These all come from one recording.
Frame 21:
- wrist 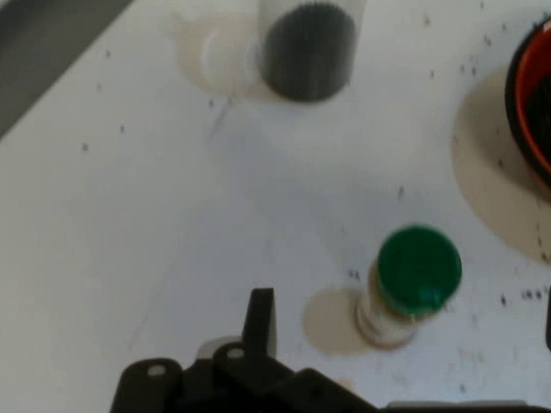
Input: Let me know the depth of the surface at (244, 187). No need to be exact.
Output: 0.39 m.
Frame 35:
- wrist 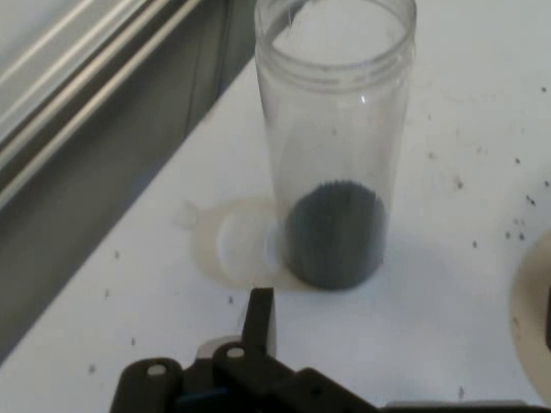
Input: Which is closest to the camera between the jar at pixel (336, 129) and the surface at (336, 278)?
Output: The jar at pixel (336, 129).
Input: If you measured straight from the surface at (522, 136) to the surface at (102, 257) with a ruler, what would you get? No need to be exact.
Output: 0.29 m.
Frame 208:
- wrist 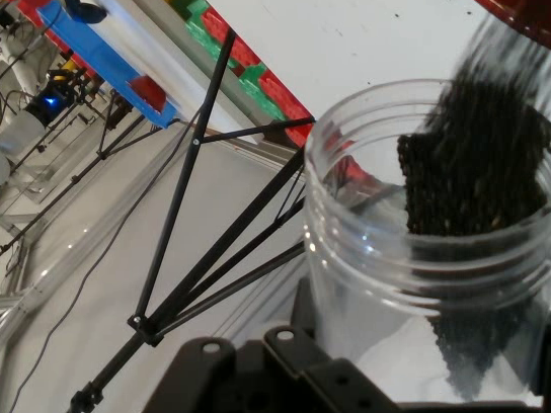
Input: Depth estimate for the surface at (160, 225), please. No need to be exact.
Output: 2.24 m.
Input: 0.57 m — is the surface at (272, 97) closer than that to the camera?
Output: No.
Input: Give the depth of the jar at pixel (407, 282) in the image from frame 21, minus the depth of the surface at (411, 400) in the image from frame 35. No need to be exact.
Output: -0.07 m.
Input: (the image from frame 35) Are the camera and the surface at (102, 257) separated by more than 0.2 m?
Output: Yes.
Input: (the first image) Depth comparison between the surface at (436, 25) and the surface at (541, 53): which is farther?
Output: The surface at (436, 25).
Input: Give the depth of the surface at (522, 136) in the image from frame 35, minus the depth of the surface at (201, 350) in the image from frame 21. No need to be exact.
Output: 0.06 m.
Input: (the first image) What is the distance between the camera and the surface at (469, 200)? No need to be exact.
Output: 0.38 m.
